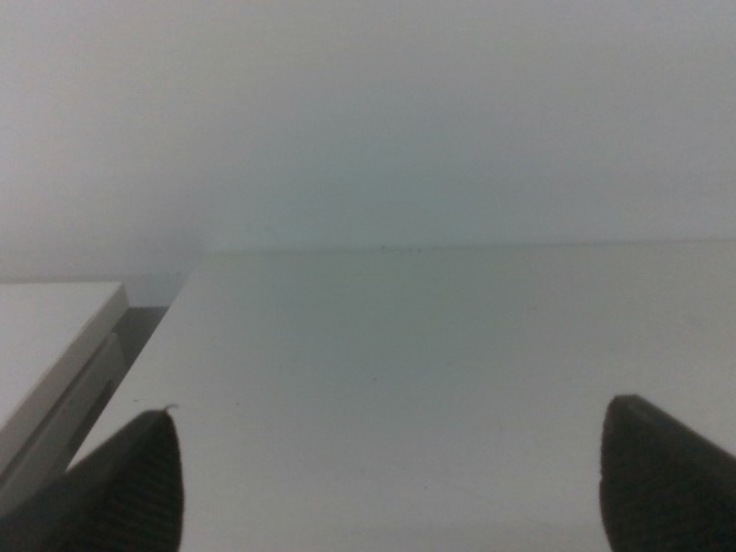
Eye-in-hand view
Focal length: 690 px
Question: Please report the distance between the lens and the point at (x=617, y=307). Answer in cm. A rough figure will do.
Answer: I'd estimate 53 cm.

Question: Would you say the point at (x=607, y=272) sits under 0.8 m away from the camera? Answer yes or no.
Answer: yes

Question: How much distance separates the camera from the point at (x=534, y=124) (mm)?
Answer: I'd say 588 mm.

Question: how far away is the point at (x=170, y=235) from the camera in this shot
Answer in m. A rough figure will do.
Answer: 0.65 m.

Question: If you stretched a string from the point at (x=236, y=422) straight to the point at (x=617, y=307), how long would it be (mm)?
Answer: It's about 298 mm.

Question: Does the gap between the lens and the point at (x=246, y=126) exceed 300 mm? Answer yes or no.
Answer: yes

